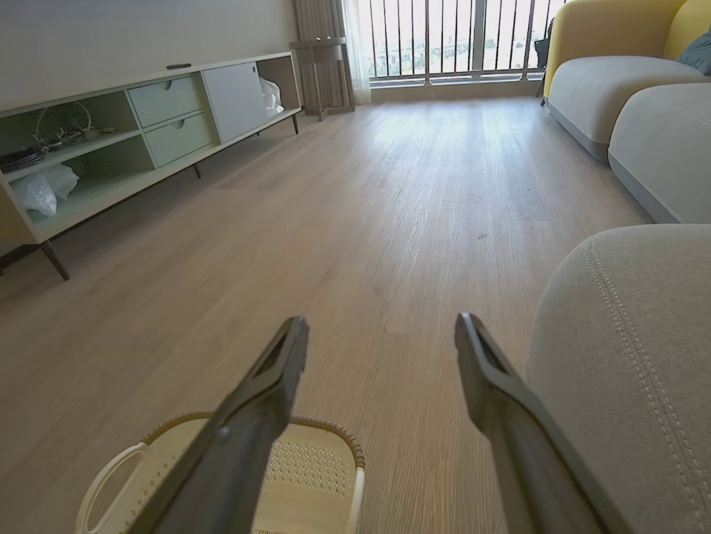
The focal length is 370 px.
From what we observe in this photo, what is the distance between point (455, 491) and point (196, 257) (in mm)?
1023

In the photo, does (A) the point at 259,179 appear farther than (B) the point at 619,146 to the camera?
Yes

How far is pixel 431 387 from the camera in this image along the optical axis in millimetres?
665

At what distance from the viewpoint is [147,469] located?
1.527 ft

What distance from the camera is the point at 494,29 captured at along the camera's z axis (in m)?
3.080

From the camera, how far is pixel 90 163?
1.468 meters

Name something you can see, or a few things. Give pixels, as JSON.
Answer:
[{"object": "low sideboard", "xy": [89, 149]}]

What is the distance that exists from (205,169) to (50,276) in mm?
1035

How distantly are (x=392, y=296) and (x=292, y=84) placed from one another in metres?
2.083

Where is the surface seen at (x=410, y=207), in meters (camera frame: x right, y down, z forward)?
(0.205, -0.220, 1.360)

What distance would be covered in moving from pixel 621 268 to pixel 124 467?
0.589 metres

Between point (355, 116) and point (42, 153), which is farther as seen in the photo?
point (355, 116)

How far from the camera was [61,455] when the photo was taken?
0.652m

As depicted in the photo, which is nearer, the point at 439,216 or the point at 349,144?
the point at 439,216

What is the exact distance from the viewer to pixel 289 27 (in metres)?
3.045

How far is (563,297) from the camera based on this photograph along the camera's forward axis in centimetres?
40.4

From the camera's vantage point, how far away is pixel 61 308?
3.480ft

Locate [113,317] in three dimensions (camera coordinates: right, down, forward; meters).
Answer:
(-0.628, 0.132, 0.984)
